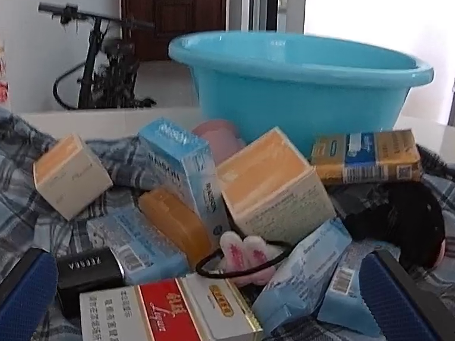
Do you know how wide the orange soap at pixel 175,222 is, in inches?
1.0 inches
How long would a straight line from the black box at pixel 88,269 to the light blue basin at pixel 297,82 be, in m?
0.212 metres
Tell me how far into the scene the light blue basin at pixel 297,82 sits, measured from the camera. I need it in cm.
29.2 centimetres
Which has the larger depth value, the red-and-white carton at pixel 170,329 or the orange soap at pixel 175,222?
the orange soap
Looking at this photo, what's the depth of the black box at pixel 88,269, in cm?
19.7 centimetres
